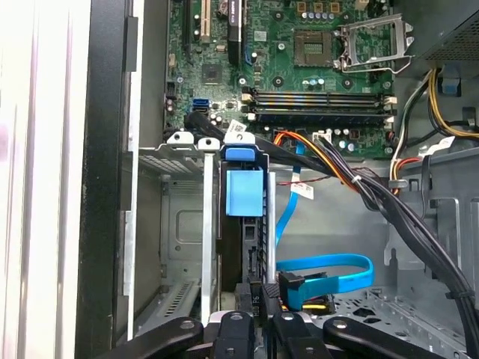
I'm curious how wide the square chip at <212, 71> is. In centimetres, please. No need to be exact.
2
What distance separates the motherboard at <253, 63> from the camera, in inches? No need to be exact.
13
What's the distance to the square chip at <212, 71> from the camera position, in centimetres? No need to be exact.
32
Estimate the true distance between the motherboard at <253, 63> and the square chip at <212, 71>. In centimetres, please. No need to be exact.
5
